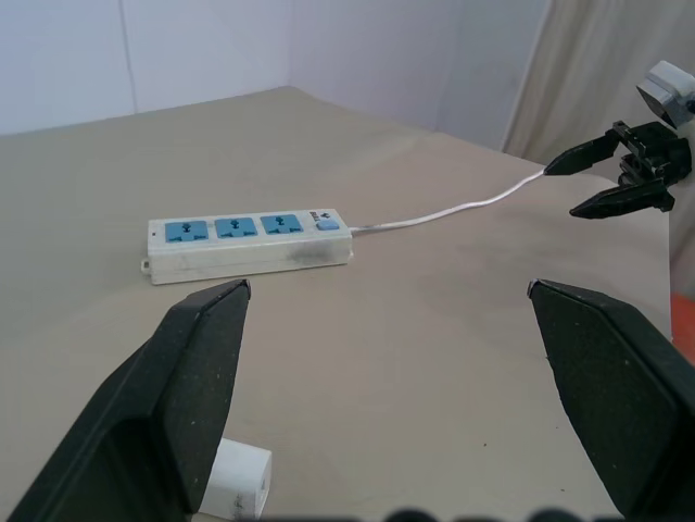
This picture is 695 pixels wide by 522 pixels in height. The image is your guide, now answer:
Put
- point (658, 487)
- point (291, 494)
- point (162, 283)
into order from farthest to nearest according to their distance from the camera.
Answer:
point (162, 283) > point (291, 494) > point (658, 487)

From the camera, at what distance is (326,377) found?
0.291 m

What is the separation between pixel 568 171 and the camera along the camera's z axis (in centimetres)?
43.7

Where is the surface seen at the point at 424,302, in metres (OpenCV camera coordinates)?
(0.067, 0.036, 0.375)

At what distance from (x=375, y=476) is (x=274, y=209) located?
12.44 inches

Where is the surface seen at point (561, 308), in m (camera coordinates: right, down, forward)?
(0.045, 0.010, 0.089)

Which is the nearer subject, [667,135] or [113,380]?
[113,380]

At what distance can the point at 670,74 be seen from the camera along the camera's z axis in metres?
0.372

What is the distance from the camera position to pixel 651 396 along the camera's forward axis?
63 mm

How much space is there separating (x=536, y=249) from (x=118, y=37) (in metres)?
0.671

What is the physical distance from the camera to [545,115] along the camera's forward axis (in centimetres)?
134.6

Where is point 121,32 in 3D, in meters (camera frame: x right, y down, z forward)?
(-0.345, -0.351, 0.641)

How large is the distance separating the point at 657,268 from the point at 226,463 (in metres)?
0.513

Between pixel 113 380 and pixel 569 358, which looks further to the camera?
pixel 569 358

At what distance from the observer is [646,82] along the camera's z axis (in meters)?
0.385

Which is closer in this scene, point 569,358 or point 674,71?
point 569,358

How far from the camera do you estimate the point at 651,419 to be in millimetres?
63

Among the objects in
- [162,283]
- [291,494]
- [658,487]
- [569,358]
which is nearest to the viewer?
[658,487]

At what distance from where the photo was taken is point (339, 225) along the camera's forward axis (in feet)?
1.339

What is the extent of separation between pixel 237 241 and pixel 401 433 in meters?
0.204

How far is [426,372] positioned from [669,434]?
0.253 metres

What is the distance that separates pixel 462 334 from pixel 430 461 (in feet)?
0.403

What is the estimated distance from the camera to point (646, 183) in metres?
0.377
